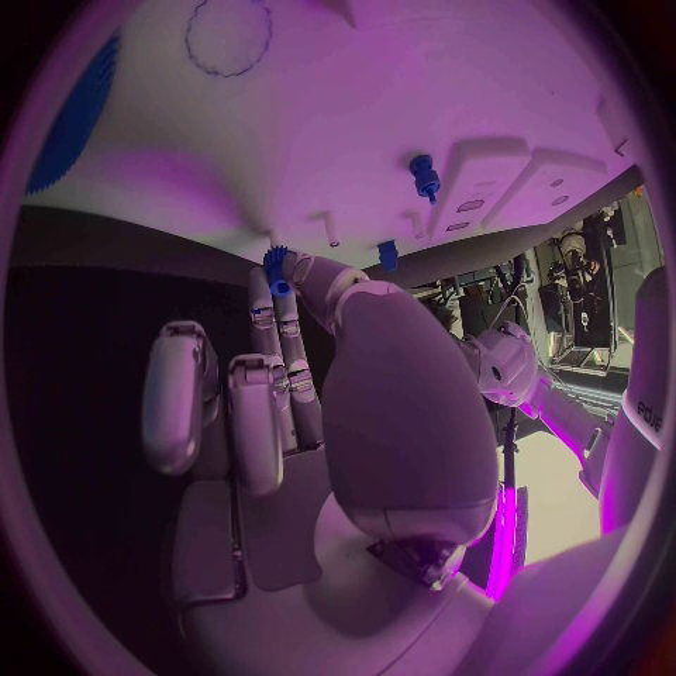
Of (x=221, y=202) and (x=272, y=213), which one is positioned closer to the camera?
(x=221, y=202)

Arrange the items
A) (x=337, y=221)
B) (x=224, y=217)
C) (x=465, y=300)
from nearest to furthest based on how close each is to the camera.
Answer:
(x=224, y=217) < (x=337, y=221) < (x=465, y=300)

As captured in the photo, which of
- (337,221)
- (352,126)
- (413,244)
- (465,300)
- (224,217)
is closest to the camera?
(352,126)

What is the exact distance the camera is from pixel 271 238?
12.2 centimetres

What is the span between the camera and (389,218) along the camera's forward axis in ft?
0.478

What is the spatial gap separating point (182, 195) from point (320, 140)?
6.7 centimetres

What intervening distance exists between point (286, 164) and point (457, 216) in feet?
0.493

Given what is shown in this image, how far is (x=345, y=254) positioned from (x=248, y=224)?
11.7 cm

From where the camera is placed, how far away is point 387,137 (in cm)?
6.8

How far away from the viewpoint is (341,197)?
10.8 centimetres

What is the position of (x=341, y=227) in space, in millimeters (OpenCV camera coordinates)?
(7, -71, 144)

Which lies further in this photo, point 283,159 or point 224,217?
point 224,217

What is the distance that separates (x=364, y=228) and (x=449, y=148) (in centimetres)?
9.0

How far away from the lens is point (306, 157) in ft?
0.236

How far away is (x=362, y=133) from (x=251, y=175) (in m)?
0.053

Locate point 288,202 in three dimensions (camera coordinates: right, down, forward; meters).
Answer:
(-0.026, -0.064, 0.099)

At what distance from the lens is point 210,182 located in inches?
2.58

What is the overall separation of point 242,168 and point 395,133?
70mm

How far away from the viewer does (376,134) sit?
0.066 meters

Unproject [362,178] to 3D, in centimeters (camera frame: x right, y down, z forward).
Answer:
(1.7, -7.3, 9.4)

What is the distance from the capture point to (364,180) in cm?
9.6

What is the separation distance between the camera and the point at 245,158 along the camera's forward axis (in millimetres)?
62
